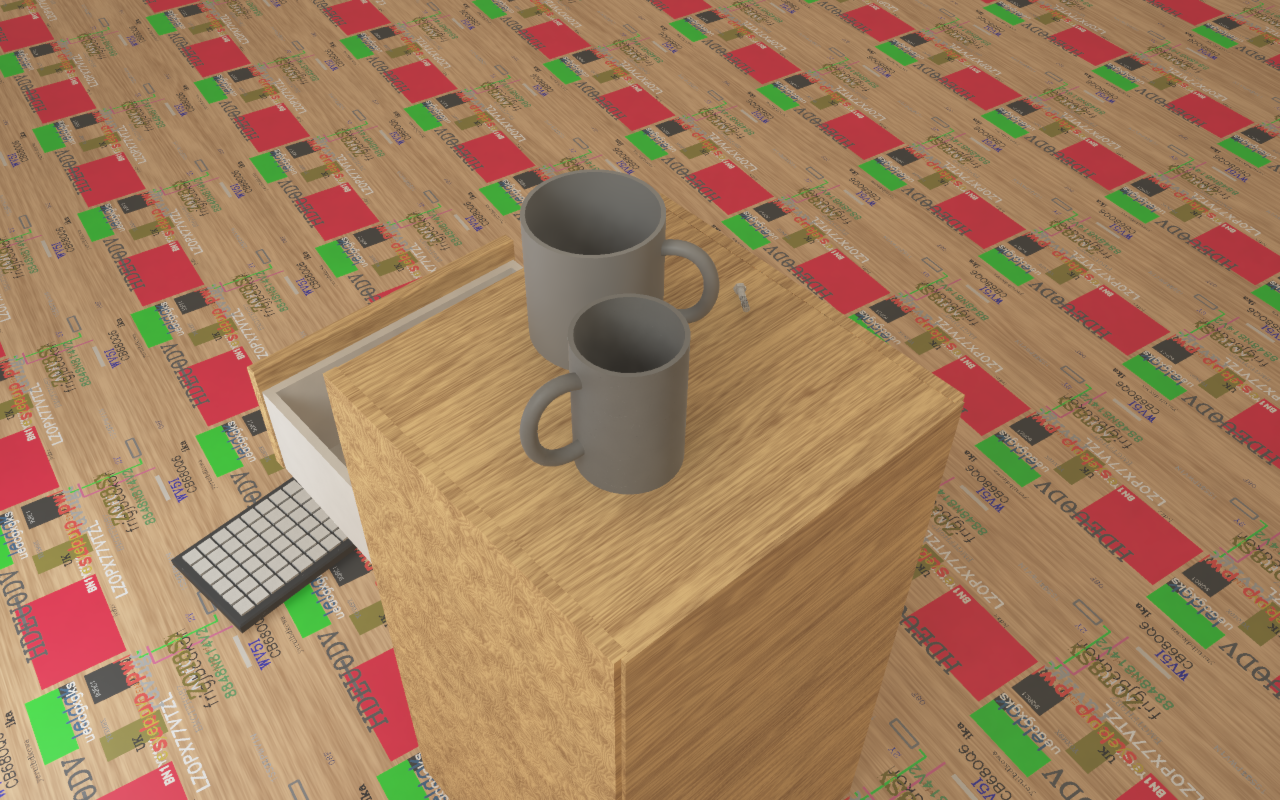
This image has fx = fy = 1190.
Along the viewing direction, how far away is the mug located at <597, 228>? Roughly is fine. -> 79 centimetres
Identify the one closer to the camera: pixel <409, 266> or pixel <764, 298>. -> pixel <764, 298>
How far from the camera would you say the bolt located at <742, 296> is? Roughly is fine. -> 81 centimetres
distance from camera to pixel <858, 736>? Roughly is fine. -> 104 centimetres
